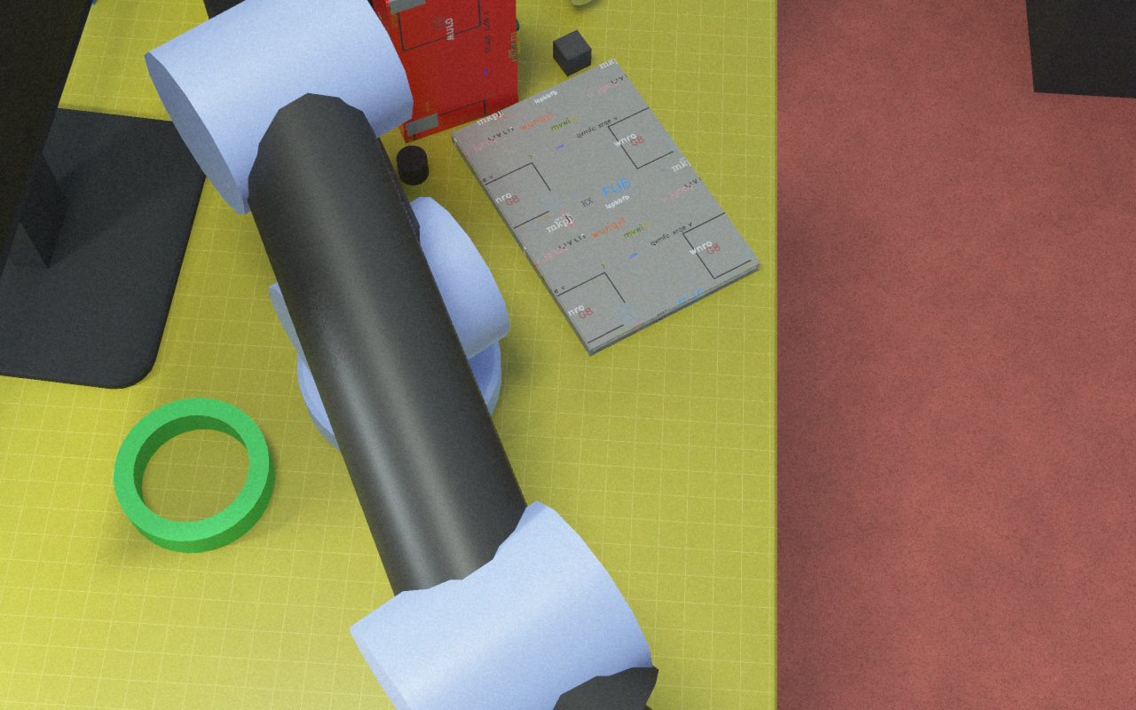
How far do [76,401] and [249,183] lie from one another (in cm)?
29.7

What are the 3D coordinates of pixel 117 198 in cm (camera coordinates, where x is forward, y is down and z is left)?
(110.4, -11.4, 32.9)

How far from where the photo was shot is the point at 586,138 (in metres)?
1.133

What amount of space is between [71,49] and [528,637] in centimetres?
57.7

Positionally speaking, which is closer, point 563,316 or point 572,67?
point 563,316

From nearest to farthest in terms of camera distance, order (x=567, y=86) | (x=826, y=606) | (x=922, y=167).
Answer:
(x=567, y=86)
(x=826, y=606)
(x=922, y=167)

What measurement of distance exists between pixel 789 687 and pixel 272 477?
946 millimetres

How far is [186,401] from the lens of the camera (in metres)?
1.019

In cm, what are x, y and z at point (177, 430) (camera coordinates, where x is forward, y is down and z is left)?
(102.8, 5.2, 26.6)

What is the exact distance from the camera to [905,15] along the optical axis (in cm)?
222.0

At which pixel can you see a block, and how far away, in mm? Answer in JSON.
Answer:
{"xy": [571, 52], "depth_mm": 1154}

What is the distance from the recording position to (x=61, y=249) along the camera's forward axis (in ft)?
3.559

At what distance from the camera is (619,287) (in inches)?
42.42

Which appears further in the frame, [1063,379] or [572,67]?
[1063,379]

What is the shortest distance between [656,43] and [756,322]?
25.5 cm

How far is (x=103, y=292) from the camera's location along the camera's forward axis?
107.0 cm

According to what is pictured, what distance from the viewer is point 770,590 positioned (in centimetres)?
99.3

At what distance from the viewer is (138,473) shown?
1010mm

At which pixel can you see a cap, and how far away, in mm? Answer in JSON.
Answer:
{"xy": [413, 165], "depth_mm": 1110}
